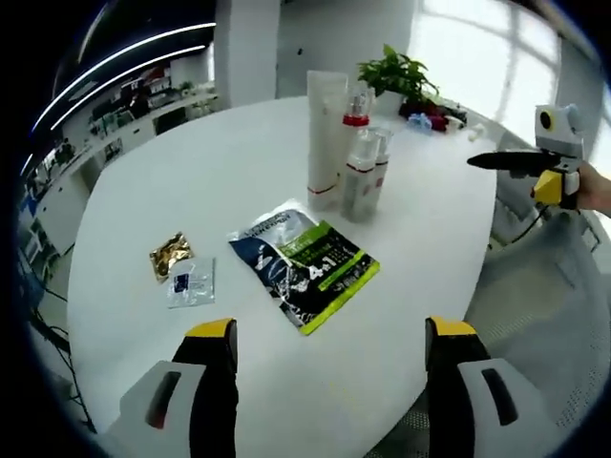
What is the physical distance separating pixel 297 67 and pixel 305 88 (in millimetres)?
415

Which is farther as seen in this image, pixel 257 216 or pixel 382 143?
pixel 257 216

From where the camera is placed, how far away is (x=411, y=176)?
393 mm

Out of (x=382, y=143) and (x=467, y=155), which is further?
(x=467, y=155)

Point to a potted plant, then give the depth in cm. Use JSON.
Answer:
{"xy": [396, 72], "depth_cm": 68.7}

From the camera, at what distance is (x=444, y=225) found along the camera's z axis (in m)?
0.293

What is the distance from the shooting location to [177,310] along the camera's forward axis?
167 mm

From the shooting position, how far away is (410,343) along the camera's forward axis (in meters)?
0.168

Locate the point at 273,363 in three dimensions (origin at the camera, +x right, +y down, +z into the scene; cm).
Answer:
(-4.7, 11.4, 15.0)

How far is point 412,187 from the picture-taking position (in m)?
0.363

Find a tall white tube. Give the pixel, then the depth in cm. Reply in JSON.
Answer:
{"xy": [325, 143], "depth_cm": 21.8}

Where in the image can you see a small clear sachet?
(191, 283)

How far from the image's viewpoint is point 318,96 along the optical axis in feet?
0.565

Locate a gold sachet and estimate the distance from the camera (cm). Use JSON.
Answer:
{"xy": [171, 256], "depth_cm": 21.2}

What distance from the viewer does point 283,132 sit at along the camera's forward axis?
1.717 feet

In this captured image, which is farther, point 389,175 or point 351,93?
point 389,175

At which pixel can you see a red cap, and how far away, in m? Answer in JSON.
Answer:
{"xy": [355, 119], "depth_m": 0.225}

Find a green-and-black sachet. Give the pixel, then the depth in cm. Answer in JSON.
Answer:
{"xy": [304, 265], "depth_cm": 22.0}

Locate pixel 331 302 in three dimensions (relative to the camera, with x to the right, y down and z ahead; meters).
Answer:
(0.006, 0.068, 0.196)

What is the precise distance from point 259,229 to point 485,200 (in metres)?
0.495

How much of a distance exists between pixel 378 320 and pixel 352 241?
105 mm

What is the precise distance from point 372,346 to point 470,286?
16.1 centimetres

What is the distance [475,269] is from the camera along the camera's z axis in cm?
23.4
